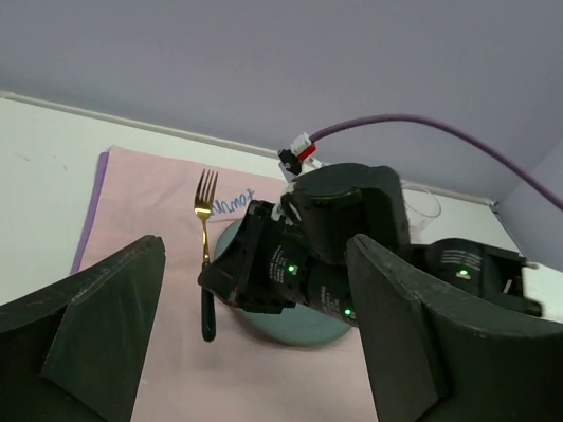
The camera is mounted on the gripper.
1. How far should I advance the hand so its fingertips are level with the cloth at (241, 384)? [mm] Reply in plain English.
44 millimeters ahead.
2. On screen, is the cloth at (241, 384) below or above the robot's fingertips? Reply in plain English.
In the image, the cloth at (241, 384) is below the robot's fingertips.
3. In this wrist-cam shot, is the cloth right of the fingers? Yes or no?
No.
